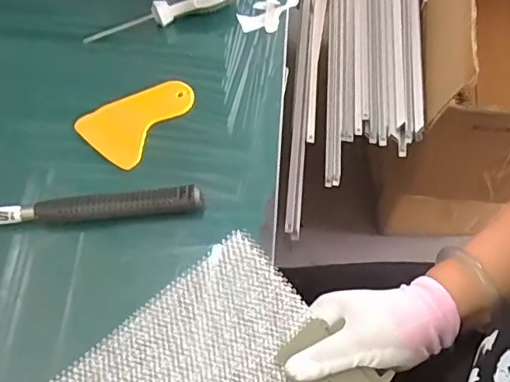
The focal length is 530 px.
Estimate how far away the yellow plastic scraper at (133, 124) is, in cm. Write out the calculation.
Edge pixels: (179, 80), (103, 158)
Physical span ≈ 10.0 cm
Span in pixels = √((179 − 103)² + (158 − 80)²) = 109 px
Depth = focal length × physical span ÷ span in pixels = 530 × 10.0 ÷ 109 = 48.6 cm
